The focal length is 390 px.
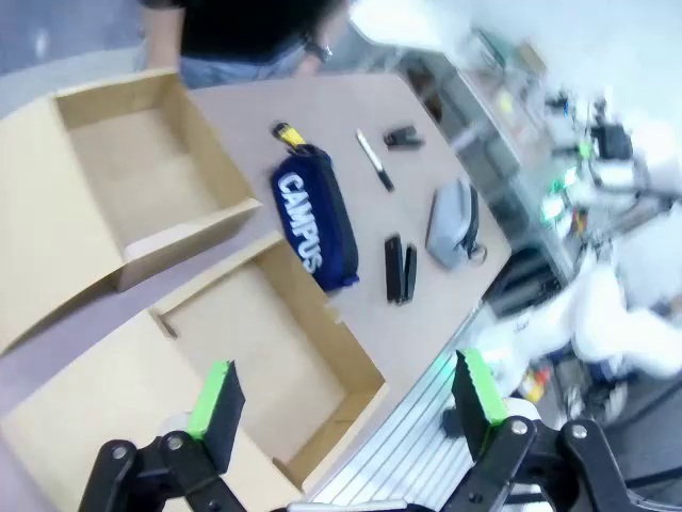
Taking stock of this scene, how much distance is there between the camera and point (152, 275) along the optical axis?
0.418 metres

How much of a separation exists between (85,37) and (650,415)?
4156 millimetres

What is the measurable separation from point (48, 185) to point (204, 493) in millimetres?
378

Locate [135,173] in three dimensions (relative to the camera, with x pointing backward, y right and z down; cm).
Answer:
(-44.8, -26.8, -11.6)

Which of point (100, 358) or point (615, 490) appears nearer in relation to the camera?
point (615, 490)

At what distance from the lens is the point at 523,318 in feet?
2.817

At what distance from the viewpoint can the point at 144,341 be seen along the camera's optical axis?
31.5cm

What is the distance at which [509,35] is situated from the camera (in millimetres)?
2648

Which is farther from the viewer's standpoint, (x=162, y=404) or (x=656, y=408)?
(x=656, y=408)

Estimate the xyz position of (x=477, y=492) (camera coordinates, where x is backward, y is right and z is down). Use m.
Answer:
(-0.069, 0.029, 0.049)

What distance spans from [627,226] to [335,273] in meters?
2.684

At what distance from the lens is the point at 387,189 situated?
29.26 inches

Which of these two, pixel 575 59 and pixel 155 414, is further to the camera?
pixel 575 59

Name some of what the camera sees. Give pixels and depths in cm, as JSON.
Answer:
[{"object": "box", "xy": [268, 353], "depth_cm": 47.3}]

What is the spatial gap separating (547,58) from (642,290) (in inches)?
81.23

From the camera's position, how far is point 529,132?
1803 millimetres

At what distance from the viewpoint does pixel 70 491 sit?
0.235 m

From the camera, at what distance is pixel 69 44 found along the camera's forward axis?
1.135m
